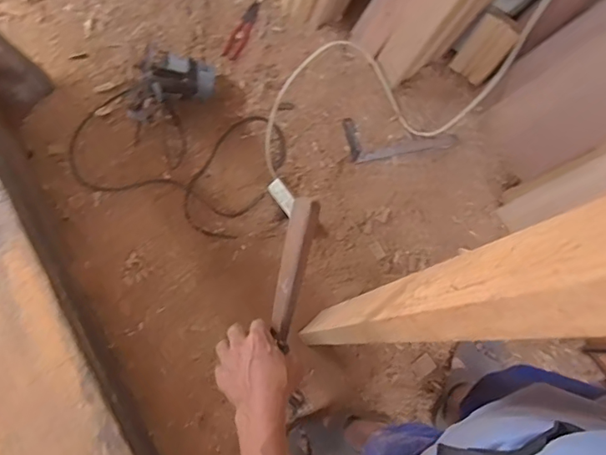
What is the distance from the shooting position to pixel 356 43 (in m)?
1.376

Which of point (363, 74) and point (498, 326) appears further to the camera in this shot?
point (363, 74)

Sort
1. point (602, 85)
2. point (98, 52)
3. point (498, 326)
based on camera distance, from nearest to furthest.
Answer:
point (498, 326)
point (602, 85)
point (98, 52)

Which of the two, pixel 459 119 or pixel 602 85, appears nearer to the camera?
pixel 602 85

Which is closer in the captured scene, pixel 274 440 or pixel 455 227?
pixel 274 440

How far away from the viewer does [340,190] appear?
54.23 inches

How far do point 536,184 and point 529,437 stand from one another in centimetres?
101.0

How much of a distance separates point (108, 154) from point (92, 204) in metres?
0.158

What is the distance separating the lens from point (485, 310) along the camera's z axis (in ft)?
1.196

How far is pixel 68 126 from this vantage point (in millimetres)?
1370

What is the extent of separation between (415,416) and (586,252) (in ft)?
3.576

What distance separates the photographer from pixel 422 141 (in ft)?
4.704

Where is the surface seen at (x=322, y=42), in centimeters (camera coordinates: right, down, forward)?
(5.2, -52.1, 143.0)

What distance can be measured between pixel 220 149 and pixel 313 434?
0.802 metres

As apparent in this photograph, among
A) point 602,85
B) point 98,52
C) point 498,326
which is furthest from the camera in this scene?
point 98,52

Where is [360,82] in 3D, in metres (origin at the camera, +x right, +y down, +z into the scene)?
(0.153, -0.396, 1.392)

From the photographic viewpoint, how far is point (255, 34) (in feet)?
4.736

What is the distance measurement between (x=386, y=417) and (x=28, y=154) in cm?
117.8

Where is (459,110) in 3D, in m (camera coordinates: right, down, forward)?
(0.436, -0.327, 1.451)

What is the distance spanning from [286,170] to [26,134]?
0.721 m

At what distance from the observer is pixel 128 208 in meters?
1.354

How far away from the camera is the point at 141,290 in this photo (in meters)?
1.293

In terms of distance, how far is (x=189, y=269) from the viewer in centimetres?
133.8
